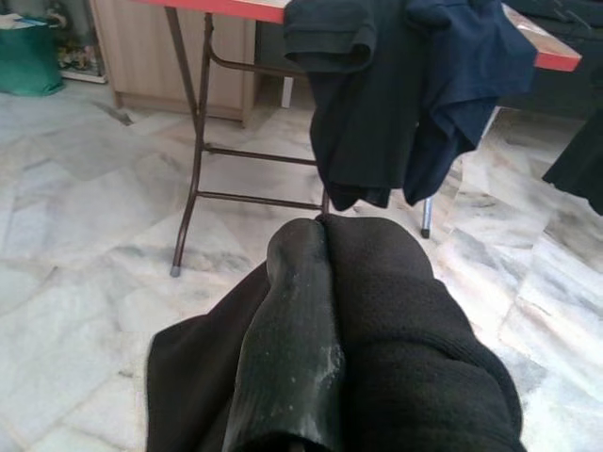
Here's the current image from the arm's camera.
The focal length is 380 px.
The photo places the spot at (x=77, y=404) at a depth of 73 cm.
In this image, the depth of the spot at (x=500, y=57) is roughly 47 cm.
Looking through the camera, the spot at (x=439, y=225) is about 130 cm away.
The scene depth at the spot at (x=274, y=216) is 119 cm.
